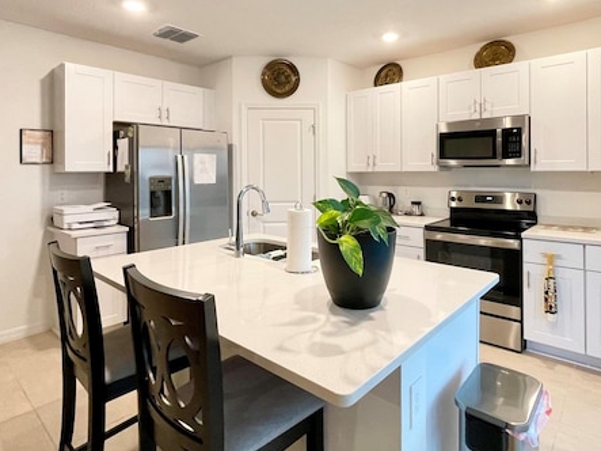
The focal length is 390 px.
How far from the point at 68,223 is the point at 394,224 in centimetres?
295

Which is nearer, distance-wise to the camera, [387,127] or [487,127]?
[487,127]

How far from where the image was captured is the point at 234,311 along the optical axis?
1.33 metres

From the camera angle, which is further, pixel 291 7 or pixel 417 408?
pixel 291 7

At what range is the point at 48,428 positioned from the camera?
224cm

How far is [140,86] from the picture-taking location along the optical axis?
3.57m

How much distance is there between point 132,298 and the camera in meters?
1.19

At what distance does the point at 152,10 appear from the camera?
9.26 feet

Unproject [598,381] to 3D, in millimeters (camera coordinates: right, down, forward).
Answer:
(1924, 991, 2464)

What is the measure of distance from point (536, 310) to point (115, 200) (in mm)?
3553

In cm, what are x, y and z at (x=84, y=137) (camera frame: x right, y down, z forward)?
(-179, -75, 330)

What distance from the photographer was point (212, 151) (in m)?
3.80

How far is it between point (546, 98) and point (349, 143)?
1.91 m

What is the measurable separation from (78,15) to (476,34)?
324 centimetres

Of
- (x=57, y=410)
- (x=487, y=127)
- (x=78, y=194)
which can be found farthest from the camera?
(x=78, y=194)

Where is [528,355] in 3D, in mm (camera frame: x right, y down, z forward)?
(1666, 933, 2805)

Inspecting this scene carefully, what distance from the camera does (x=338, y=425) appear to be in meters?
1.31

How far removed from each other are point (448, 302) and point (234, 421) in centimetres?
78

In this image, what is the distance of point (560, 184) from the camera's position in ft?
10.0

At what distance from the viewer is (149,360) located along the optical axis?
1270 millimetres

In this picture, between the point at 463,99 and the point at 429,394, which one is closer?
the point at 429,394

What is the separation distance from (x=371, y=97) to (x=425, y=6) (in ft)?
4.19

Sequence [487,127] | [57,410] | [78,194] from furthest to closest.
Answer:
[78,194]
[487,127]
[57,410]
